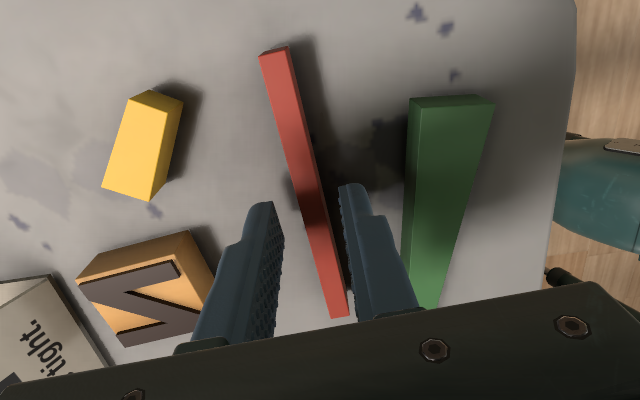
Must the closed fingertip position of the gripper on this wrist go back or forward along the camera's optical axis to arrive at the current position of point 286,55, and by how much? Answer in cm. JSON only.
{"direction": "back", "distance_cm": 2.7}

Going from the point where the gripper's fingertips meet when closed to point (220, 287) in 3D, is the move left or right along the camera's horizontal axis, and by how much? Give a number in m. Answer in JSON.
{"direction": "left", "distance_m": 0.025}

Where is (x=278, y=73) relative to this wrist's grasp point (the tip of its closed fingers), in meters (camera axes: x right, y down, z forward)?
(-0.011, -0.050, -0.025)

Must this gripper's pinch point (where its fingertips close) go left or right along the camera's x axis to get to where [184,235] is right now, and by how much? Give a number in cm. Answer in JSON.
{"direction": "left", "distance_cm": 6.1}

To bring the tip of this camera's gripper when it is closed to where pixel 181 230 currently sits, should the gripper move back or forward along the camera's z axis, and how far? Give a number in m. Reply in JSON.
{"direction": "forward", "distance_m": 0.026}

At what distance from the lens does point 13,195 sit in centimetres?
16.7

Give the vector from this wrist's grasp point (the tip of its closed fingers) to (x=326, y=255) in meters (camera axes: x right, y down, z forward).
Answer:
(0.007, 0.020, 0.011)

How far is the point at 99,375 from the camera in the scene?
6.7 cm

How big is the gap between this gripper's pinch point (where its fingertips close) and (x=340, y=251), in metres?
0.04

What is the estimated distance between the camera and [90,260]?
0.18 metres

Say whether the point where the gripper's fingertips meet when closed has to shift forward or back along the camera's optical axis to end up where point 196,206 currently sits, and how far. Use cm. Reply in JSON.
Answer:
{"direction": "forward", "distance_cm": 2.0}

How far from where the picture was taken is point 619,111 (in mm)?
1012

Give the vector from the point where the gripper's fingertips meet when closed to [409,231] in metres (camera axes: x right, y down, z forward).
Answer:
(0.045, 0.009, 0.012)

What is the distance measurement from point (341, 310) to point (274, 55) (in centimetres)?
12.1

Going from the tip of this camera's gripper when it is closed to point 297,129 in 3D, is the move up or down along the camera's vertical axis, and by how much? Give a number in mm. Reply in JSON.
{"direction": "up", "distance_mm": 32}

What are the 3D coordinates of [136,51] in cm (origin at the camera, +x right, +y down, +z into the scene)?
(-7.2, -5.8, 14.1)

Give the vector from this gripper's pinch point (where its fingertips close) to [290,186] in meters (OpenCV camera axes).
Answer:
(-0.010, -0.012, 0.016)

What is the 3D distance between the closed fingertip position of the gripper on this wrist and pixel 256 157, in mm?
36
